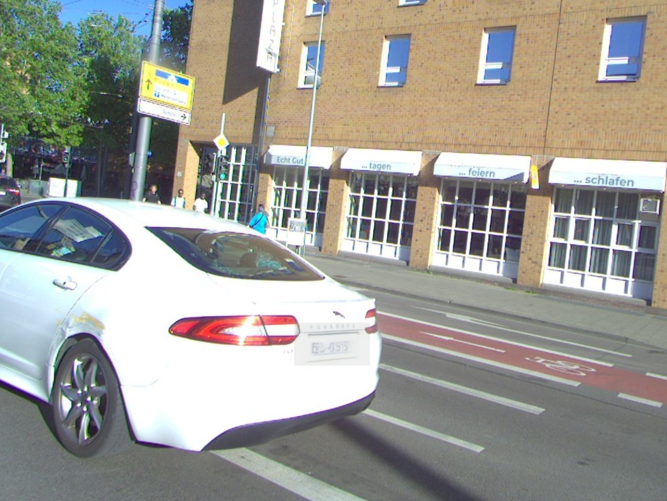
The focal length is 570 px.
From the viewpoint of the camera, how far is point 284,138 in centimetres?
2316

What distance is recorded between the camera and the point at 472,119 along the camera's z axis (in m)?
18.1

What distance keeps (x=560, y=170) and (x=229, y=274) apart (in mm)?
14598

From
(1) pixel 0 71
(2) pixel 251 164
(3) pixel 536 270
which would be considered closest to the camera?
(3) pixel 536 270

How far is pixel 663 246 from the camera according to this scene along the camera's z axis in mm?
14500

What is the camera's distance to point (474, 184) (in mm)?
18224

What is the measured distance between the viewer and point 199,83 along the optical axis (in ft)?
87.3

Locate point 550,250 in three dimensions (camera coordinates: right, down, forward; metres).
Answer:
(6.62, 0.00, 16.85)

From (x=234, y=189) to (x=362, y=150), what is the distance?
1015 centimetres

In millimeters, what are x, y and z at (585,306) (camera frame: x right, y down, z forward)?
(6839, 1471, 14948)

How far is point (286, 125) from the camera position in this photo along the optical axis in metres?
23.1

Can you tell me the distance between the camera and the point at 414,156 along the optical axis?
19.2 metres

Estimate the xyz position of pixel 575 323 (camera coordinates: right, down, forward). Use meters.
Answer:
(5.20, 1.52, 11.87)

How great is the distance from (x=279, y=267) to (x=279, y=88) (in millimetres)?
20621

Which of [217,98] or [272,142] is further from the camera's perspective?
[217,98]

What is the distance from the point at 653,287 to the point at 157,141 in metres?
34.8

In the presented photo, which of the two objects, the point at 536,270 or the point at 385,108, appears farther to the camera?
the point at 385,108

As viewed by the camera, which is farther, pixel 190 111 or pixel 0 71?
pixel 0 71

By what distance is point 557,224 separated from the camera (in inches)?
658

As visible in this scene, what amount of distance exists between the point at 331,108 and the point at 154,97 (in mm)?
6478

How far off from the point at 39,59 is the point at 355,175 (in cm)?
5128

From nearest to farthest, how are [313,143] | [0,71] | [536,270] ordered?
[536,270]
[313,143]
[0,71]

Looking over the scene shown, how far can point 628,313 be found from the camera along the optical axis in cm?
1431
